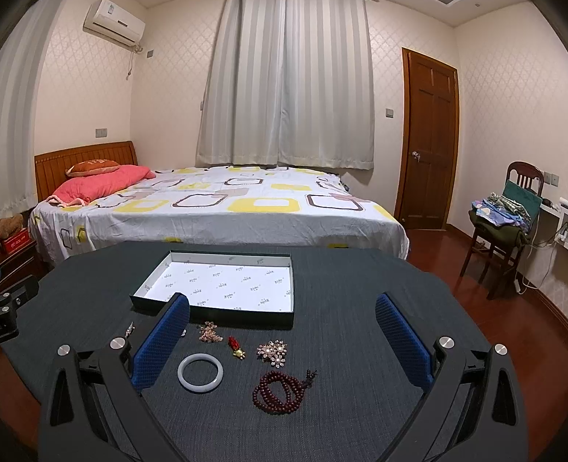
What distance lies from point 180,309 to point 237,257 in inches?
18.40

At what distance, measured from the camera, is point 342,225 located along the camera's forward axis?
73.9 centimetres

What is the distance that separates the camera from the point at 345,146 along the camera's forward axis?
194.7cm

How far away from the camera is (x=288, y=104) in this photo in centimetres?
182.6

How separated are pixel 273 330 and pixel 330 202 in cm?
64.0

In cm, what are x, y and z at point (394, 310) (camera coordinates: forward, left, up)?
(9.0, -5.1, -3.7)

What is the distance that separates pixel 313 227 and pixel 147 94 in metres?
2.39

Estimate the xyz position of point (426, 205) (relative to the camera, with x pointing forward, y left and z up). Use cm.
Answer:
(219.3, -162.6, 29.1)

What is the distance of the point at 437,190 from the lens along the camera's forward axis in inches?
83.83

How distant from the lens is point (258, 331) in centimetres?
36.5

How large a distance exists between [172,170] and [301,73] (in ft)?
5.13

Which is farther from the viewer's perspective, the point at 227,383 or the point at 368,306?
the point at 368,306

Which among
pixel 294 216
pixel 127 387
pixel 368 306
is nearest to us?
pixel 127 387

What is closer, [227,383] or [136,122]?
[227,383]

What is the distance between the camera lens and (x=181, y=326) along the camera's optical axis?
98 mm

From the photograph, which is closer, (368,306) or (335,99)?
(368,306)

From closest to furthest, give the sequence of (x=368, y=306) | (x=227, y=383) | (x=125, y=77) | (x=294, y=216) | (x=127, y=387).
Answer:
(x=127, y=387) < (x=227, y=383) < (x=368, y=306) < (x=294, y=216) < (x=125, y=77)

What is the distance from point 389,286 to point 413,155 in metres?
2.07

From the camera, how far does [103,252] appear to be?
1.978ft

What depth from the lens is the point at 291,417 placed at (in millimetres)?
213

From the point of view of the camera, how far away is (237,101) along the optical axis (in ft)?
5.82

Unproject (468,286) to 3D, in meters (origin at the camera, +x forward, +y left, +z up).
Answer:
(1.244, -1.397, -0.421)

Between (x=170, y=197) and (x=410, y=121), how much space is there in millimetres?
2271
